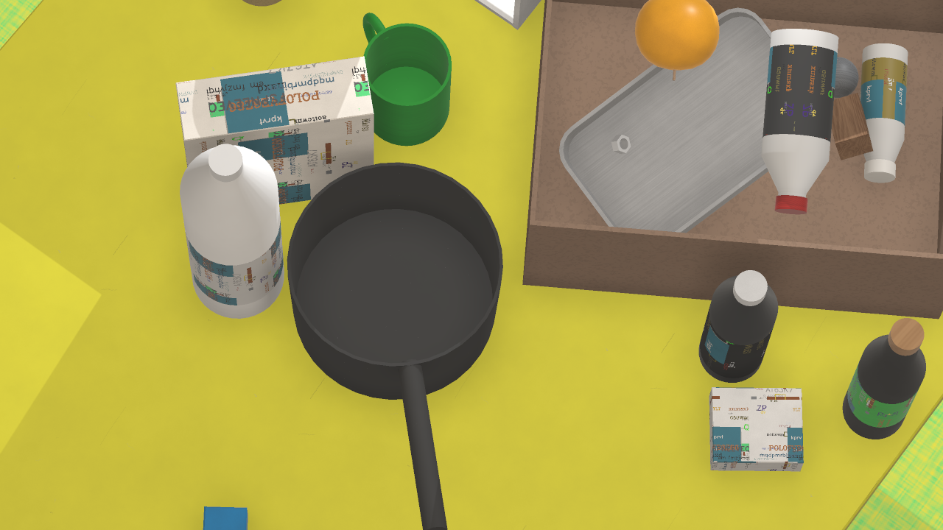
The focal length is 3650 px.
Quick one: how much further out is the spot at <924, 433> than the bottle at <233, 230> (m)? About 0.94 m.
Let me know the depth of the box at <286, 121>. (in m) Approximately 3.32 m.
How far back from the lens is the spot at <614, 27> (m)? Depth: 3.58 m.
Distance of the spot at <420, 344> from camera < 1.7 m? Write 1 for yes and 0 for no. 0
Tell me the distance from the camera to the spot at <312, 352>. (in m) Depth: 3.43 m.
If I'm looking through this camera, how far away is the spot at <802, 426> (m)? Depth: 3.45 m.
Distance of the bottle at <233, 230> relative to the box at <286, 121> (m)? It's about 0.13 m.
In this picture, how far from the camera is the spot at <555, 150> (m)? Estimated at 3.53 m.
